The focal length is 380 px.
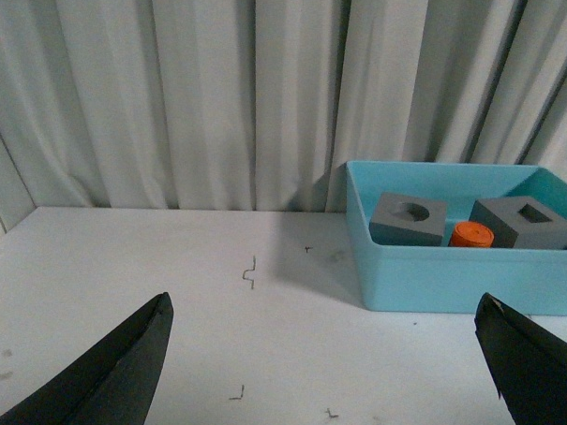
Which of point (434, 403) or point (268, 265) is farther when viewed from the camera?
point (268, 265)

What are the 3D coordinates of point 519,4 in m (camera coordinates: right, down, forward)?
(0.310, -0.274, 0.493)

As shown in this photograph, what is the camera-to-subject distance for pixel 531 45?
50.1 centimetres

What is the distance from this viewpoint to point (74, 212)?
0.651 m

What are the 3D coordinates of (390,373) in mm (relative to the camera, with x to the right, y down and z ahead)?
(110, 166, 380)

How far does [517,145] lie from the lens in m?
0.586

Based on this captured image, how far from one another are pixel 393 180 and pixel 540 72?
0.244 m

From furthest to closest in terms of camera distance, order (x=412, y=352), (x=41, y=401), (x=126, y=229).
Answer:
(x=126, y=229) > (x=412, y=352) > (x=41, y=401)

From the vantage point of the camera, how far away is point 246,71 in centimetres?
52.4

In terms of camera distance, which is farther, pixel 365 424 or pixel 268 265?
pixel 268 265

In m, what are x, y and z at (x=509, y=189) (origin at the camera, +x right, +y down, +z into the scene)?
(0.370, -0.038, 0.610)

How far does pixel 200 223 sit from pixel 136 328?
21.87 inches

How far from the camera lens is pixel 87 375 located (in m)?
0.068

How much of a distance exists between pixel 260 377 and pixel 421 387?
16.2 cm

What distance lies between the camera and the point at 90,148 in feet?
1.965

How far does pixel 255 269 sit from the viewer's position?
52.5cm

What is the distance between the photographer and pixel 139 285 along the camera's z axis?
0.495 m

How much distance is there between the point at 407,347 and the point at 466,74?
0.385 meters

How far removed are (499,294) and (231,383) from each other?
321 millimetres

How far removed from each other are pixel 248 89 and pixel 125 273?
1.027ft

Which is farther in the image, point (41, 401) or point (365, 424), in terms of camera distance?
point (365, 424)

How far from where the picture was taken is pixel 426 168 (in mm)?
596

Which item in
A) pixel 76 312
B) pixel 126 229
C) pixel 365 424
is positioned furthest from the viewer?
pixel 126 229
